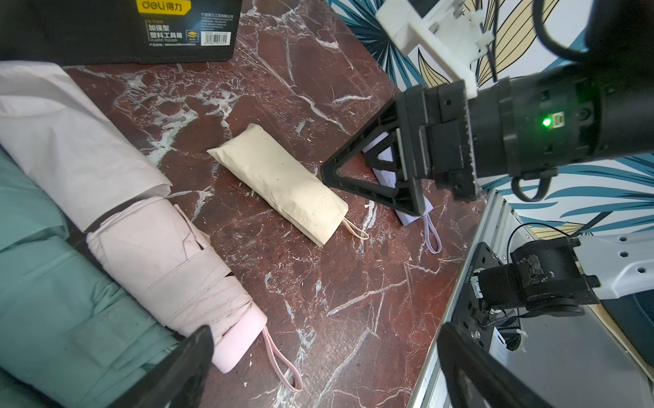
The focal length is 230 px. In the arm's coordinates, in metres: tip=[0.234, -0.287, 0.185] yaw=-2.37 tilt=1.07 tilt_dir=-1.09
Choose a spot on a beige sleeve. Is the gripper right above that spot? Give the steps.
Beige sleeve: at (279, 180)
Where the gripper would land: (252, 339)
Gap right in the picture ≈ 0.004 m
Gap up in the picture ≈ 0.154 m
Picture right, in the arm's axes = (cos(yaw), sin(yaw)) = (cos(-2.37), sin(-2.37)) = (-0.717, -0.697)
Picture up, in the arm's axes = (-sin(yaw), cos(yaw)) = (0.697, -0.717)
Move = gap right × picture right + gap up × picture up = 0.004 × (-0.717, -0.697) + 0.154 × (0.697, -0.717) = (0.104, -0.113) m
New position = tip + move = (0.234, -0.287) + (0.104, -0.113) = (0.338, -0.400) m
Length of the move = √(0.104² + (-0.113)²) = 0.154 m
Lined up (within 0.02 m)? 0.154 ≥ 0.02, so no
